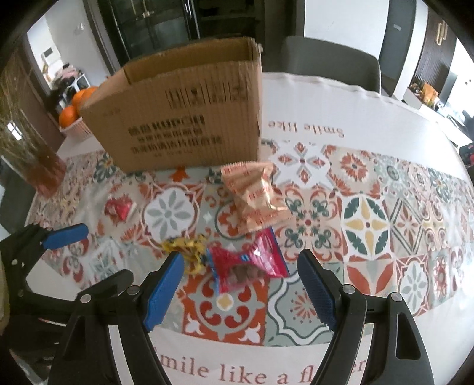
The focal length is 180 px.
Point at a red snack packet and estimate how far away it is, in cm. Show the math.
Position in the image: (234, 270)
Opposite edges: (213, 273), (280, 251)
Size in pixels = √((280 - 213)² + (273 - 251)²) = 71 px
Physical size ≈ 7.4 cm
Distance from the camera = focal length · physical size / size in pixels = 180 · 7.4 / 71 = 18.8 cm
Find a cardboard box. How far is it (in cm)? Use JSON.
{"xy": [185, 106], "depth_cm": 16.5}
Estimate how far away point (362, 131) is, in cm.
28.8
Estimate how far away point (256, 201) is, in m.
0.203
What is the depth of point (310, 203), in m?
0.227
